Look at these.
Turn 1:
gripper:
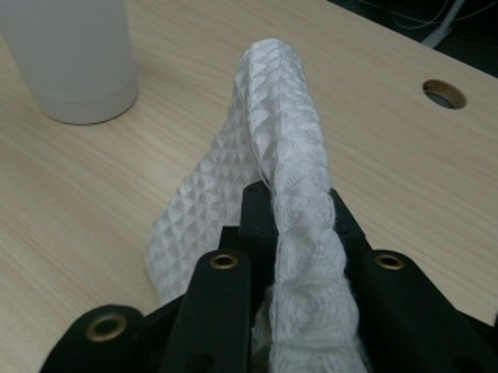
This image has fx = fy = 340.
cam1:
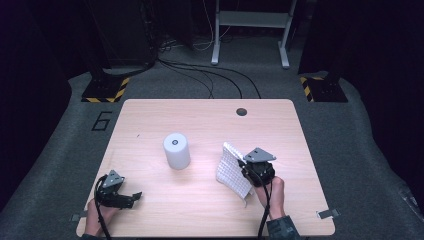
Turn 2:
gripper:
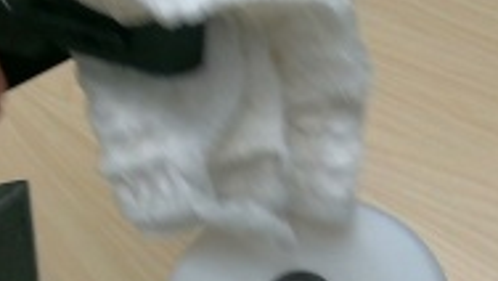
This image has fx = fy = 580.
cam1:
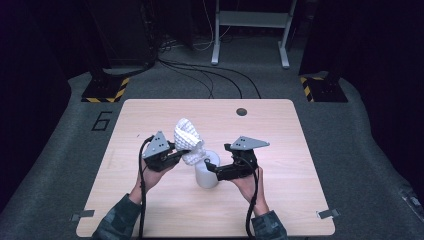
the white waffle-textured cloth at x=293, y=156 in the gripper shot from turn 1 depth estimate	9.1 centimetres
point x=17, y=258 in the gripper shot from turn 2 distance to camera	8.2 centimetres
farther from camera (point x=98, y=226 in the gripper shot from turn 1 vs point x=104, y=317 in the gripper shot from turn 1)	Point x=98, y=226 in the gripper shot from turn 1
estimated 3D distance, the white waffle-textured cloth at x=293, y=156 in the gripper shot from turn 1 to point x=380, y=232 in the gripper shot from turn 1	18.3 centimetres
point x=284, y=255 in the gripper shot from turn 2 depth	16.6 centimetres
